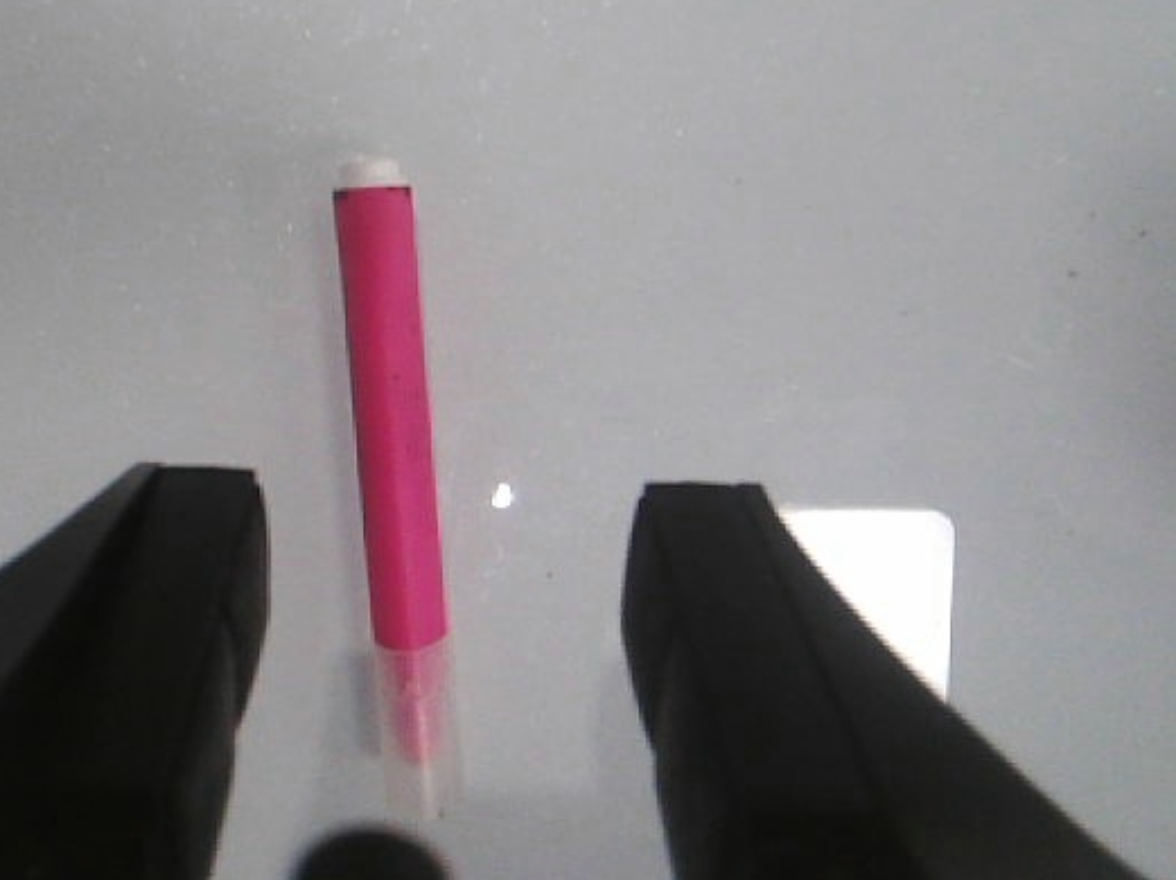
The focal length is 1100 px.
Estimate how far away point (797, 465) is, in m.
0.235
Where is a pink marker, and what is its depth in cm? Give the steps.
Position in the image: (382, 332)
Opposite edges: (369, 160), (427, 814)
Size in the image = √((427 − 369)² + (814 − 160)²) = 657 px
Physical size ≈ 13.7 cm
Distance from the camera = focal length × physical size ÷ size in the image = 1100 × 13.7 ÷ 657 = 22.9 cm
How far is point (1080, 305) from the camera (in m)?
0.236
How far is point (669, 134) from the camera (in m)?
0.229
